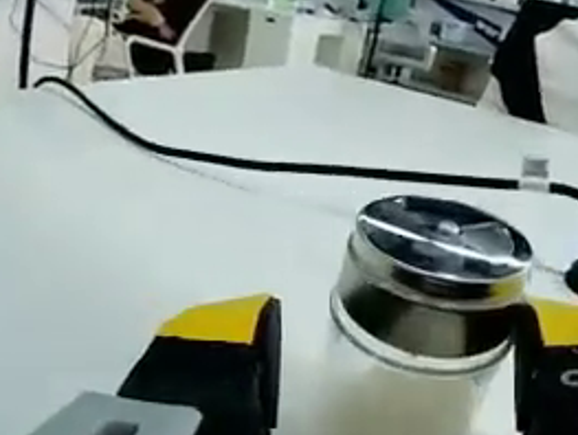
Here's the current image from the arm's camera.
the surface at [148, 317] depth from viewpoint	191 mm
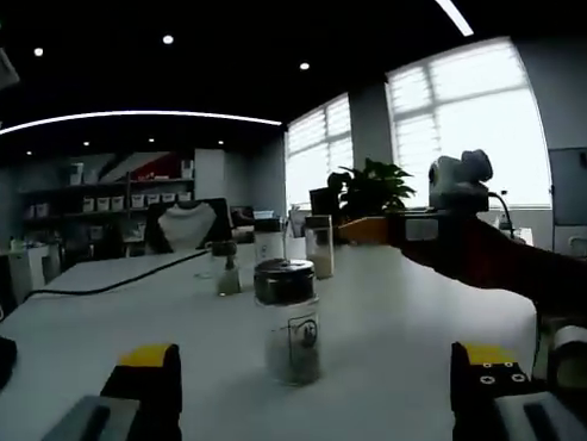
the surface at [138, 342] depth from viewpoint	209 mm
